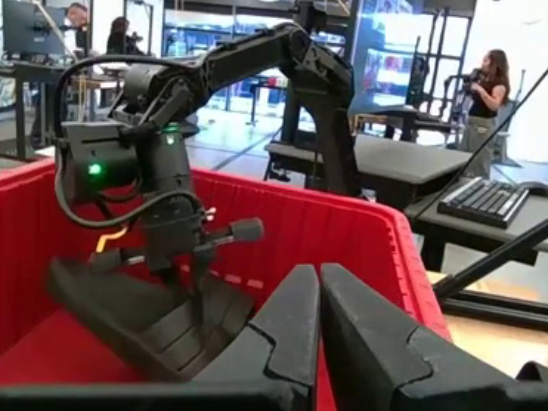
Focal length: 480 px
What's the camera depth reading for the spot at pixel column 350, row 93? Report lengths in m.
Answer:
0.647
Is the camera closer to the spot at pixel column 19, row 142 than to the spot at pixel column 191, row 257? Reply YES or NO.
Answer:
NO
Less than 0.3 metres from the camera: is that where the slide at column 136, row 315 is? Reply YES or NO.
Answer:
NO
Compute the depth of the spot at pixel column 200, row 345 in camera coordinates. Report lengths in m.
Answer:
0.498
